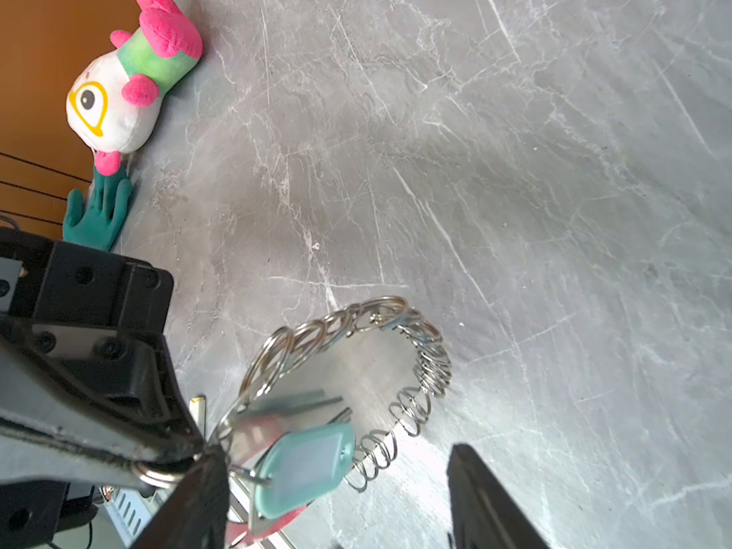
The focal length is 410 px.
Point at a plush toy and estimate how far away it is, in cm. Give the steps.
Pixel: (118, 92)
Endpoints: (96, 59), (161, 100)
Span in the image = √((161 − 96)² + (100 − 59)²) = 77 px
Physical span ≈ 8.4 cm
Depth = focal length × physical span / span in the image = 410 × 8.4 / 77 = 44.7 cm
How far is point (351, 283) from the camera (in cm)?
33.1
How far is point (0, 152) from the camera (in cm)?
54.7
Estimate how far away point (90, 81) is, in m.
0.46
